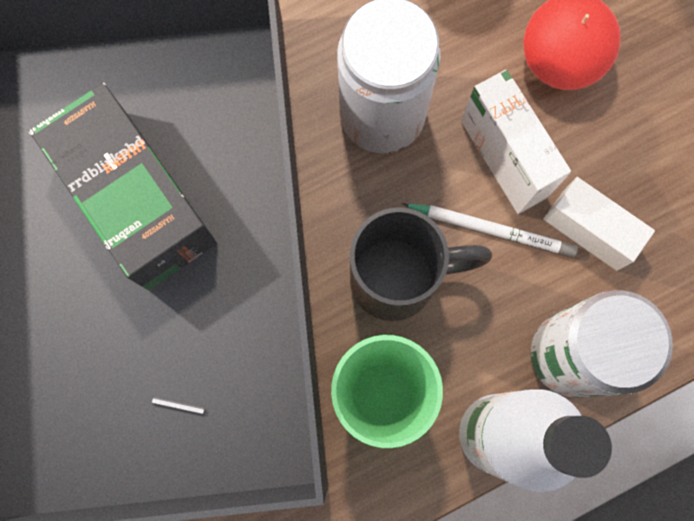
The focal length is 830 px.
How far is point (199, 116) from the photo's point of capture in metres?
0.677

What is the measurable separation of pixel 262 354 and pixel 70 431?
15.6 centimetres

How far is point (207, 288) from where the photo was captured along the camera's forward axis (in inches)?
25.66

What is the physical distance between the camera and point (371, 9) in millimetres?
550

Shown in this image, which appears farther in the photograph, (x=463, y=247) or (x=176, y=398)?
(x=176, y=398)

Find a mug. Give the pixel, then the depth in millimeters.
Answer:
(404,262), 654 millimeters

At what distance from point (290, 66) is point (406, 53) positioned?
0.169m

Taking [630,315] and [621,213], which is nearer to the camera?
[630,315]

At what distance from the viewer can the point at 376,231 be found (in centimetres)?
61.0

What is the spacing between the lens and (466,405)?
638mm

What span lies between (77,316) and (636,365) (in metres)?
0.413

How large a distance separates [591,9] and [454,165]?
0.156 meters

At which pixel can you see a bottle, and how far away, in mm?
(533,439), 444 mm

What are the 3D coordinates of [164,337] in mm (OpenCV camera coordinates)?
(-142, 60, 645)

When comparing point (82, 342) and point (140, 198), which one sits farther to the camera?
point (82, 342)

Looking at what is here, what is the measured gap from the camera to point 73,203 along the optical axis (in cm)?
66.5

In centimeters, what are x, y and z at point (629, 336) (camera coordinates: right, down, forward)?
(17.9, 4.8, 52.5)

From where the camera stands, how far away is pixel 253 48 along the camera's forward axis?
2.256 feet

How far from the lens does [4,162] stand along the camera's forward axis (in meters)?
0.671
